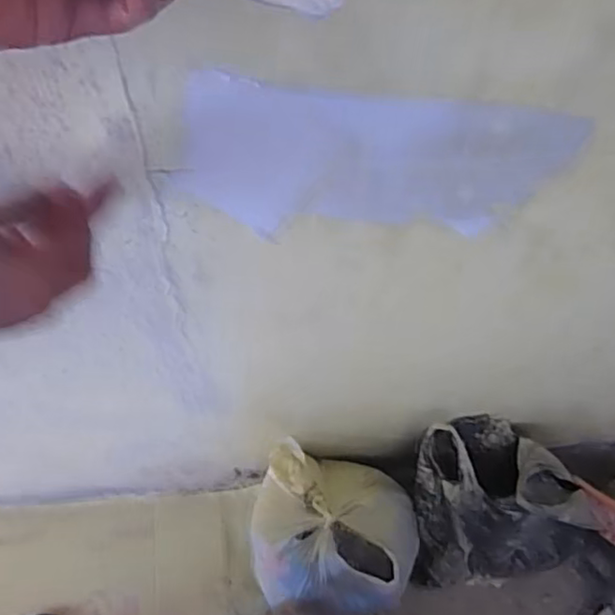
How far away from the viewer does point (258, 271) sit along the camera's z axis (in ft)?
1.95

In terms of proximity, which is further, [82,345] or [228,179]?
[82,345]

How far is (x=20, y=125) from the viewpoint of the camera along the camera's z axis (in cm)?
43.5

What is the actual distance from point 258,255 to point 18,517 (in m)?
0.84

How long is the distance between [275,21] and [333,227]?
0.19m

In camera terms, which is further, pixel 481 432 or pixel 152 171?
pixel 481 432

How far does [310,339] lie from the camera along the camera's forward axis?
0.70m

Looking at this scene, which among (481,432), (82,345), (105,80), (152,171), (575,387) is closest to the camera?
(105,80)

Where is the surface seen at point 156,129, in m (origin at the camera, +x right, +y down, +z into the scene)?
(-0.107, -0.119, 0.451)

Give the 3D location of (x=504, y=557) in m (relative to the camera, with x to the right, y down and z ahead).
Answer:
(0.323, 0.417, 1.008)

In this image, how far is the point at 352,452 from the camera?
101.2 centimetres

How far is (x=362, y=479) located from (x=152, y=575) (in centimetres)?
42.6

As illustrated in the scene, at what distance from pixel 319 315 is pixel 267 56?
304 millimetres

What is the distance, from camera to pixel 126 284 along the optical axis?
0.59 m

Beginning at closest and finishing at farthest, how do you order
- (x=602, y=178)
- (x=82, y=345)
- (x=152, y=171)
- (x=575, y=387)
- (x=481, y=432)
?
1. (x=152, y=171)
2. (x=602, y=178)
3. (x=82, y=345)
4. (x=575, y=387)
5. (x=481, y=432)

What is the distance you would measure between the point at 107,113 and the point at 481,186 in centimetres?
29.4

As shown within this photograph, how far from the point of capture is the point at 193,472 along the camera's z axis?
103.6 centimetres

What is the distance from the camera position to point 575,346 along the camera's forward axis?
2.606ft

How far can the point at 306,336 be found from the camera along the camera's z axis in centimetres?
69.8

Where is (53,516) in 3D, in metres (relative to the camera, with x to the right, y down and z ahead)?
(-0.474, 0.392, 1.108)

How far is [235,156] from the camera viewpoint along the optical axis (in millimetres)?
477

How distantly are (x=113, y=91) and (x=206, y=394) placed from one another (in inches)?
18.26

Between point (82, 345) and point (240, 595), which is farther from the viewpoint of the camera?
point (240, 595)
